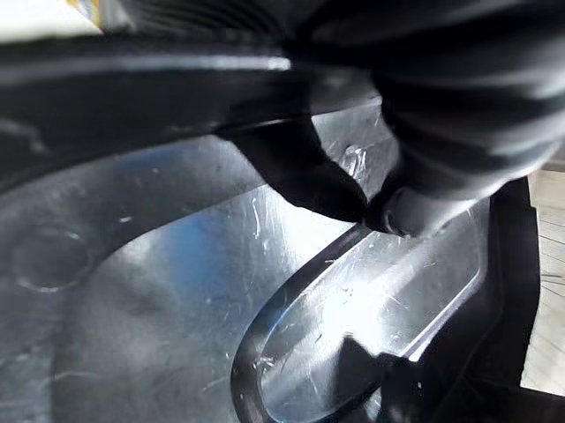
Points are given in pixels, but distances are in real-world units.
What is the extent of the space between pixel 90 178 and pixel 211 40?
0.242ft

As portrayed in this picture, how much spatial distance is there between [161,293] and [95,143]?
0.076 meters

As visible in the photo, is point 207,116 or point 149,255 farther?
point 149,255

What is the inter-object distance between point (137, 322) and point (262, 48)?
0.415 feet

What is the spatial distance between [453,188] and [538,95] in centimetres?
3.2

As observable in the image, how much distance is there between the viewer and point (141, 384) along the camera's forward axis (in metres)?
0.133

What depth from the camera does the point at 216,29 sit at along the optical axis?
0.066m

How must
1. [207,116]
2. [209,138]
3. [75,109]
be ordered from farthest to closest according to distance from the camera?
1. [209,138]
2. [207,116]
3. [75,109]

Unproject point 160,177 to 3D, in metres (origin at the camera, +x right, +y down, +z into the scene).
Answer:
(-0.056, -0.017, 0.115)

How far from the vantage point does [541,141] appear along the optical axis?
0.227ft

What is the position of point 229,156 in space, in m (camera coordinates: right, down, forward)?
(-0.029, -0.029, 0.125)

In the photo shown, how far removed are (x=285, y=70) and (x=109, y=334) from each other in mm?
130

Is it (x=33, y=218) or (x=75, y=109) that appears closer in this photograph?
(x=75, y=109)

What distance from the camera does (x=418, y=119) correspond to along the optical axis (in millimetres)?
69

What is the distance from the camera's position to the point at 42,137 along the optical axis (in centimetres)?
6.8

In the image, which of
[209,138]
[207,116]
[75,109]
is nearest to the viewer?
[75,109]

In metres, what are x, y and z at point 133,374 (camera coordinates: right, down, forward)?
(-0.076, 0.076, 0.129)

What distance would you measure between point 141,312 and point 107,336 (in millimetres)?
16

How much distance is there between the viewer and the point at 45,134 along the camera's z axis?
0.067 metres

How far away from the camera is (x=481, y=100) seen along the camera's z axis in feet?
0.208

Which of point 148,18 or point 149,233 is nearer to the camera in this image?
point 148,18

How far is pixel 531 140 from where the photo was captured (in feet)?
0.227

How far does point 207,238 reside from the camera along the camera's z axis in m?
0.133
